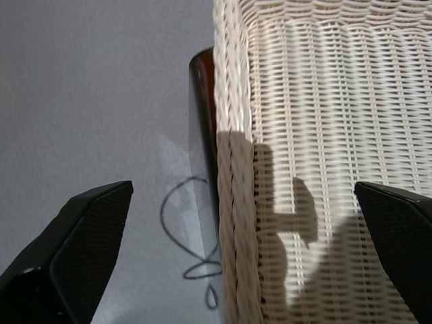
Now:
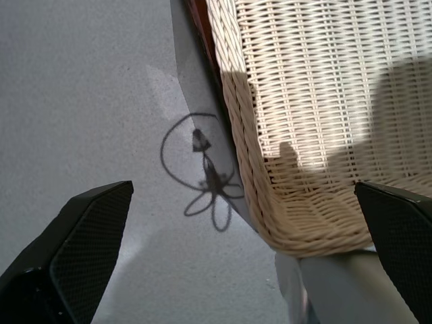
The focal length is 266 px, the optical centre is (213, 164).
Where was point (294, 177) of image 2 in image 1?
[295, 323]
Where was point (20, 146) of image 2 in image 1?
[15, 193]
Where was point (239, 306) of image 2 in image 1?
out of view
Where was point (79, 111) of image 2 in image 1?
[84, 168]
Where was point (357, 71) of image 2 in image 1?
hidden
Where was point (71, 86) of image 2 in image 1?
[83, 142]
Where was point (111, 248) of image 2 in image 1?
on the gripper
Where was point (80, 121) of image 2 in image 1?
[82, 178]
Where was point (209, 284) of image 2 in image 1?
out of view
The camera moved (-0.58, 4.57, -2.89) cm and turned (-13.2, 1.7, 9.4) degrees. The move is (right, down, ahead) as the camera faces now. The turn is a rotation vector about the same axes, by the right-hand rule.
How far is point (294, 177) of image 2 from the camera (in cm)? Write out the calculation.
Same point in image 1: (295, 323)
Lens distortion: small
With the camera's turn undone = (295, 323) rotated by (13.2, -1.7, -9.4) degrees = (297, 235)
Disparity in y = 235 - 177 = 58 px
Pixels from centre = 235 - 164 = 71 px
Depth = (focal length * move down - pixels from centre * move ahead) / disparity = (266 * 4.57 - 71 * (-2.89)) / 58 = (1215.62 - (-205.19)) / 58 = 1420.81 / 58 = 24.5 cm
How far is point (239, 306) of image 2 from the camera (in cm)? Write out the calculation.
Same point in image 1: out of view, so can't triangulate
Depth by eye ≈ 62.8 cm
